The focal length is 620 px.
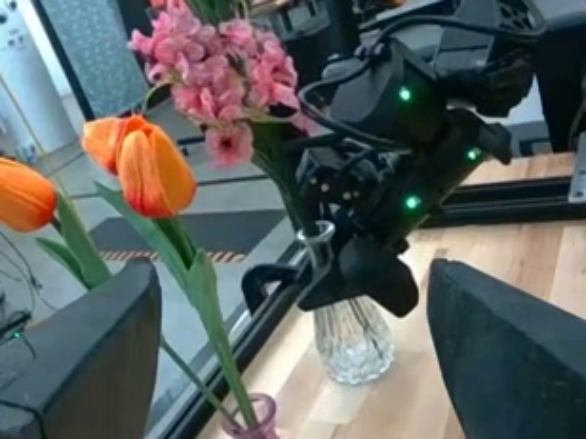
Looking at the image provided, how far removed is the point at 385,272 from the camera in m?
0.46

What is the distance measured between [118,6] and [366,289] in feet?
16.49

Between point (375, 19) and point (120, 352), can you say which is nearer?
point (120, 352)

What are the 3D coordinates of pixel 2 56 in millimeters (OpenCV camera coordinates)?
(-2559, -1438, 5136)

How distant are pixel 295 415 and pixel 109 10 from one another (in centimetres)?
507.7

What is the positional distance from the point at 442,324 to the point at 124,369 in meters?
0.05

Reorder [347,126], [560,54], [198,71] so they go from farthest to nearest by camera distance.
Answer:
1. [560,54]
2. [347,126]
3. [198,71]

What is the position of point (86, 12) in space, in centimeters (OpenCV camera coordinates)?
(-175.0, -175.4, 497.5)

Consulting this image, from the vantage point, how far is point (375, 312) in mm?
595

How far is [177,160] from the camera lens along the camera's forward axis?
0.27 m

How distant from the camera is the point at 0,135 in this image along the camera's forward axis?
5162mm

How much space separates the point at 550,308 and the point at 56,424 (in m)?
0.07

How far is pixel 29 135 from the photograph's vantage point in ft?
17.25

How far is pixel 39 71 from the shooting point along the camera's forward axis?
5.33 meters

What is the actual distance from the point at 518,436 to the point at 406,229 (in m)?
0.43

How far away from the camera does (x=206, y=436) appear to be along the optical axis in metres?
0.57

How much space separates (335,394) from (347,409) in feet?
0.08

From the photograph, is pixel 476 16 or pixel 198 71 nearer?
pixel 198 71

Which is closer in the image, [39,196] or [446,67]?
[39,196]

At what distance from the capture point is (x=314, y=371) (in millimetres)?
606

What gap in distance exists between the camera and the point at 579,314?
1.862 feet

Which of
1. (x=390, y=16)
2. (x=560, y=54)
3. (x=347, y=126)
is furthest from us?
(x=390, y=16)

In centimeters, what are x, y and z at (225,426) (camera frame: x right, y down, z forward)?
(-4.5, 13.5, 41.0)
